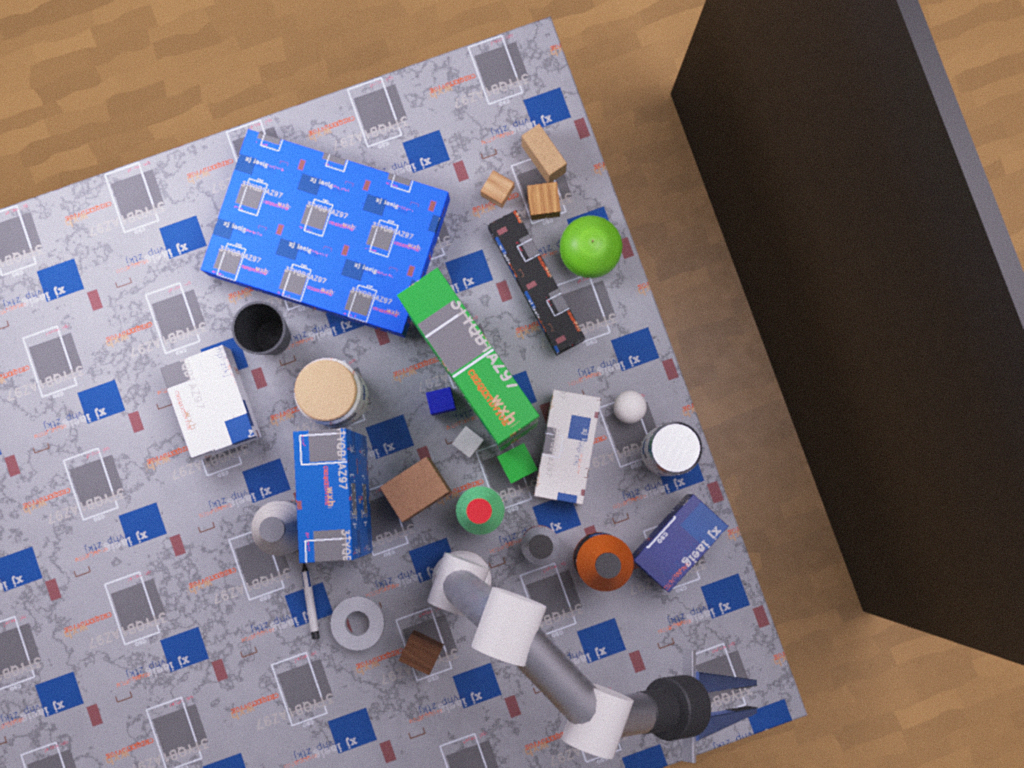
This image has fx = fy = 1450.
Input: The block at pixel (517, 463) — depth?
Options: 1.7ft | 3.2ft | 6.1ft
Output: 6.1ft
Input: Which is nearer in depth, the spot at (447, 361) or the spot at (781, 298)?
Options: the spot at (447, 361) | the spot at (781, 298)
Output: the spot at (447, 361)
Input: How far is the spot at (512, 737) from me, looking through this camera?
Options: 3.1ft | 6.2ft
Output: 6.2ft
